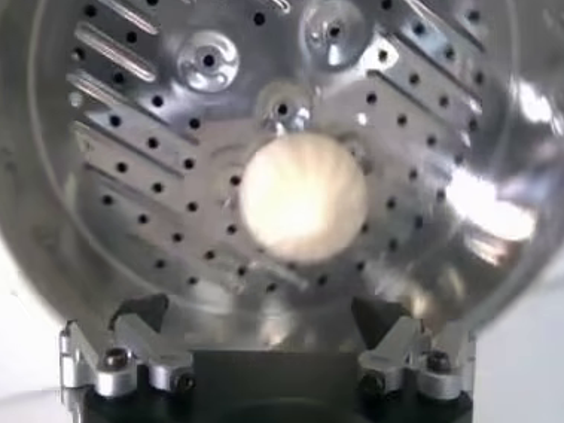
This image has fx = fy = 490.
Tell me the distance from the viewpoint to the spot at pixel (70, 349). Measure in cm. About 15.7 centimeters.
Note to self: check how much farther the spot at pixel (430, 136) is from the camera than the spot at pixel (277, 408). Measure in cm. About 19.5 centimeters.
Give me the range from the camera to the spot at pixel (137, 405). Measure in cm. I'd estimate 13.9 centimeters.
